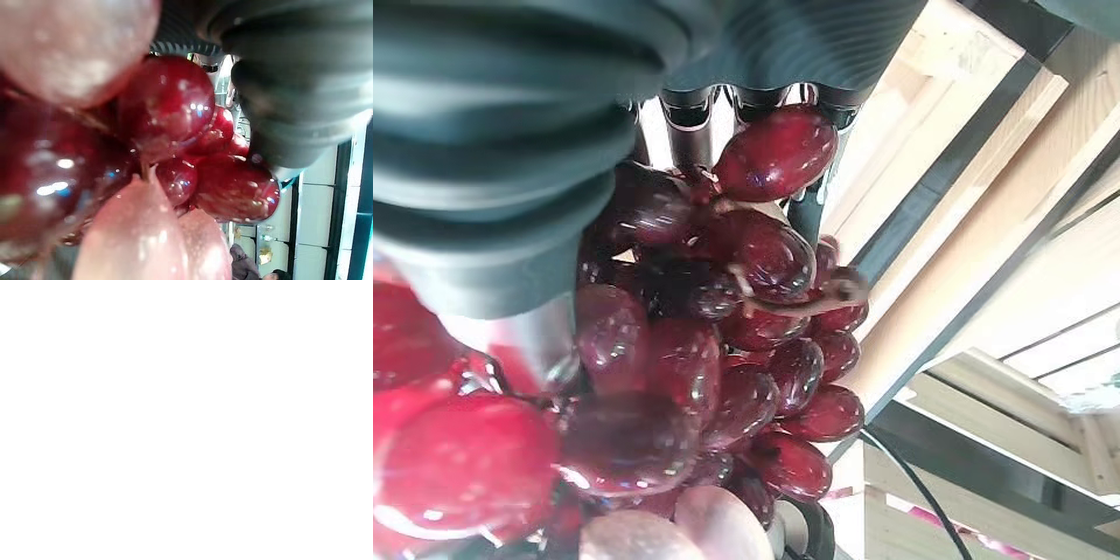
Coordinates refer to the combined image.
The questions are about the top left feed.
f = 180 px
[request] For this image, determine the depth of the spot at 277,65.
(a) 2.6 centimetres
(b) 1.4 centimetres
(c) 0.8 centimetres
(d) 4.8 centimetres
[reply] d
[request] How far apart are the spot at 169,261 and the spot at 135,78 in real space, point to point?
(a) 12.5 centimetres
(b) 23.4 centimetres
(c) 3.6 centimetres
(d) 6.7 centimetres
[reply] d
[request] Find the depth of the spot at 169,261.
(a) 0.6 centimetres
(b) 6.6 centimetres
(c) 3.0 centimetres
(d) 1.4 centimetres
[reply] b
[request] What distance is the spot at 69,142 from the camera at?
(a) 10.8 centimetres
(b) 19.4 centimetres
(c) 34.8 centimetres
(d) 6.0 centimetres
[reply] d
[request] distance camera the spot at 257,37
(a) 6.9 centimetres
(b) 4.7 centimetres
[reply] b
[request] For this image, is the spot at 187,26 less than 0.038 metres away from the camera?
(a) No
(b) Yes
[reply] a
